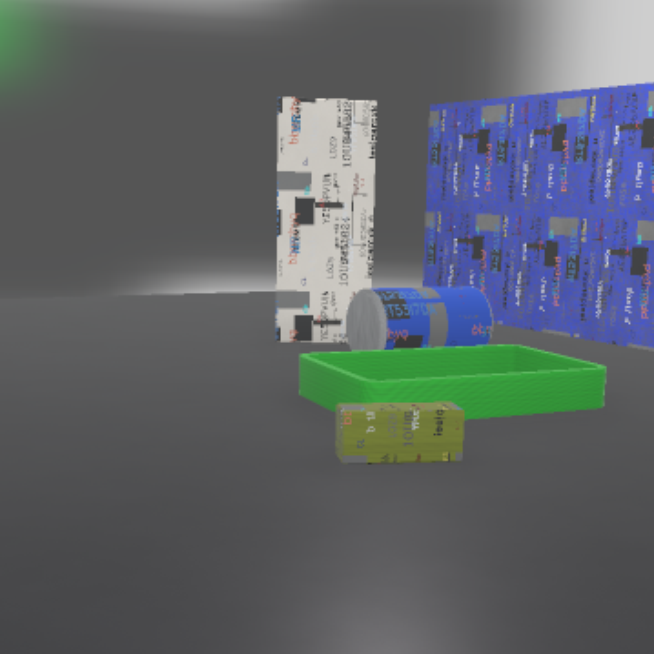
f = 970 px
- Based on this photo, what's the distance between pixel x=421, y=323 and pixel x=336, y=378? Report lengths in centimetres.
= 21
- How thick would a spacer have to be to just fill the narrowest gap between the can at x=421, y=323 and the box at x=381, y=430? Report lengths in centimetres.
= 28
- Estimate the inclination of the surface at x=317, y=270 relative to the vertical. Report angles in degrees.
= 0
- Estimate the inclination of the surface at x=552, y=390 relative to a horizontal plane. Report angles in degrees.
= 90
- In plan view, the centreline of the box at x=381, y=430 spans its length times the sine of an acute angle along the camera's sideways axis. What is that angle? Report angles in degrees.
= 81
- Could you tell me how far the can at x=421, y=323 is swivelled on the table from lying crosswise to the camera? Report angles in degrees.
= 29
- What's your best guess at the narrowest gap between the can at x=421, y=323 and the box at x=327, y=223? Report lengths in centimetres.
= 7
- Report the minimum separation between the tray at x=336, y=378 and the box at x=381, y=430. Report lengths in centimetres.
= 7
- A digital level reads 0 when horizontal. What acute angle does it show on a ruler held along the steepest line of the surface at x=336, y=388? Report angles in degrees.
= 90
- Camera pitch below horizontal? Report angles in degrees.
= 7
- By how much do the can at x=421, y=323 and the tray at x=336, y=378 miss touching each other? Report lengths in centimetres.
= 7
